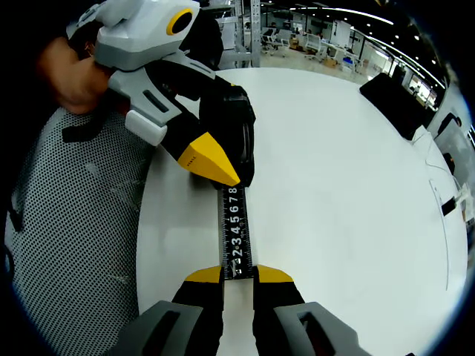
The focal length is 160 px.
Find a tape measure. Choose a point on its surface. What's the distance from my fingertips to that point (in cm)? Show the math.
Where the fingertips would meet: pixel (243, 259), depth ≈ 12.5 cm
Tape measure: pixel (236, 262), depth ≈ 10.7 cm
Forward = object depth − fingertip depth = 10.7 − 12.5 = -1.8 cm
Right of the fingertips ≈ -0.6 cm
Down from the fingertips ≈ -0.7 cm
Distance = √(forward² + right² + down²) = √((-1.8)² + (-0.6)² + (-0.7)²) = 2.0 cm
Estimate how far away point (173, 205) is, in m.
0.157
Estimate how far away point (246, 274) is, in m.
0.104
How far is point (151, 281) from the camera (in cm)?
11.5
